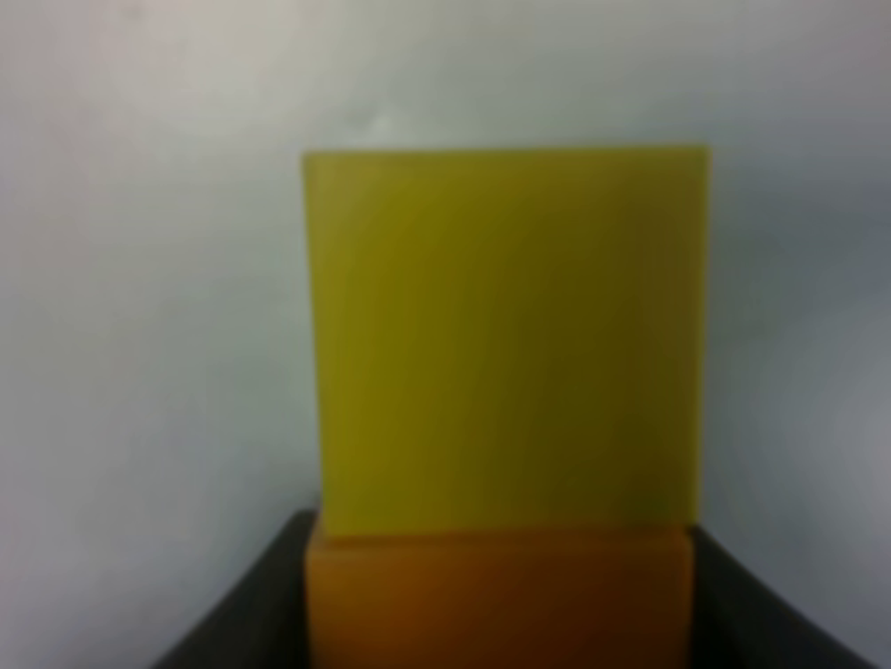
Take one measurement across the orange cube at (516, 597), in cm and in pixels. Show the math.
True size ≈ 4.4 cm
Endpoints: (306, 597), (692, 597)
Size in pixels = 692 − 306 = 386 px
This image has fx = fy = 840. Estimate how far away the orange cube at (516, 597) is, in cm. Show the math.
Distance = focal length × true size / size in pixels = 840 × 4.4 / 386 = 9.6 cm
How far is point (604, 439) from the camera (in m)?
0.10
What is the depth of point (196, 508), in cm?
12.5
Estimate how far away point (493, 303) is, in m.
0.10
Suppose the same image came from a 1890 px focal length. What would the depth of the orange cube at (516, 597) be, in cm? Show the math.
Distance = focal length × true size / size in pixels = 1890 × 4.4 / 386 = 21.5 cm
